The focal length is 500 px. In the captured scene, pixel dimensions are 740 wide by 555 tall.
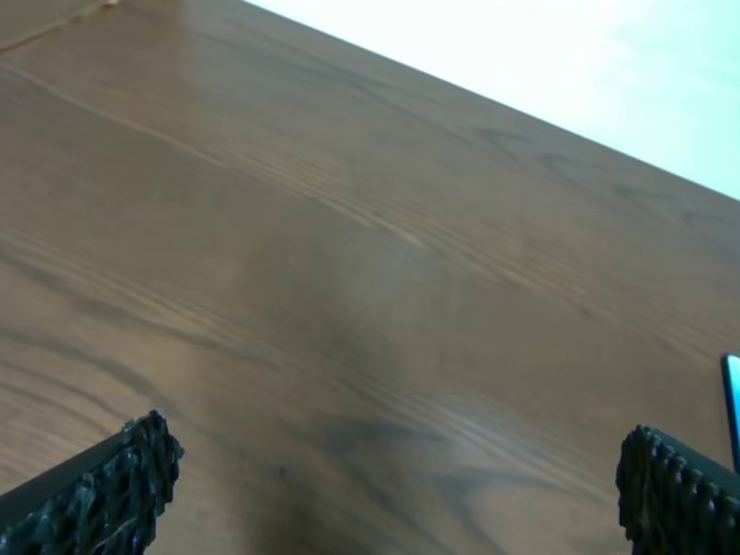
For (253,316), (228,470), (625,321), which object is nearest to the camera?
(228,470)

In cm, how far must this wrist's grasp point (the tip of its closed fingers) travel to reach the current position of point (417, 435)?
29.2

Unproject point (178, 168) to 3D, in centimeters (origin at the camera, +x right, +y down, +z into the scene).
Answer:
(-18.7, -10.6, 50.0)

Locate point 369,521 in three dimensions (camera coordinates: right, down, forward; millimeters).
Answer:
(0, 162, 330)

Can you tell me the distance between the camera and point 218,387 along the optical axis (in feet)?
1.204

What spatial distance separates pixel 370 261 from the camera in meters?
0.473

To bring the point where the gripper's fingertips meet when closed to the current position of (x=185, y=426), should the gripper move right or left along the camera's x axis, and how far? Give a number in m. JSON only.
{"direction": "left", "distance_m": 0.129}

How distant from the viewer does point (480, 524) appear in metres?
0.341

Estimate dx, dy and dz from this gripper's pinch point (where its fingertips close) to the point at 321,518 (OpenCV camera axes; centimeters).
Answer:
(-3.5, 12.2, 23.0)

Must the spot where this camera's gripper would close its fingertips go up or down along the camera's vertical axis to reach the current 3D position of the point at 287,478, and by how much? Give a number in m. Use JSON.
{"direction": "down", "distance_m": 0.100}

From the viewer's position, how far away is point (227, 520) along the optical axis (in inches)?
12.39

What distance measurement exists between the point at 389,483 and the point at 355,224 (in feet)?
0.816

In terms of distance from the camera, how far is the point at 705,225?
626mm

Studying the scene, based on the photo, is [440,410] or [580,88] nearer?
[440,410]

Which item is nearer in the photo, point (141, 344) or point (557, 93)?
point (141, 344)

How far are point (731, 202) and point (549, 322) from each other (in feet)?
1.394

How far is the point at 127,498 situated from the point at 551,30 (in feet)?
2.307

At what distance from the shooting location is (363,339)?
0.416 metres

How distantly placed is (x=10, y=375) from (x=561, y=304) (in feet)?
1.494

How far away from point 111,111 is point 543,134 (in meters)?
0.533

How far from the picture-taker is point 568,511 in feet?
1.173

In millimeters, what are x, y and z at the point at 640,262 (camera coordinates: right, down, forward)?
(308, -17, 552)

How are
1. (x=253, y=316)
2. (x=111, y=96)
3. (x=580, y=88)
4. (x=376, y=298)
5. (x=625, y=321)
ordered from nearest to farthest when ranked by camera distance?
(x=253, y=316), (x=376, y=298), (x=625, y=321), (x=111, y=96), (x=580, y=88)

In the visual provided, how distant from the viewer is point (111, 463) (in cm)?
8.5

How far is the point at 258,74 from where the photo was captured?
637mm

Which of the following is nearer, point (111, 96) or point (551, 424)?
point (551, 424)

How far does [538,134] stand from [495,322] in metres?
0.352
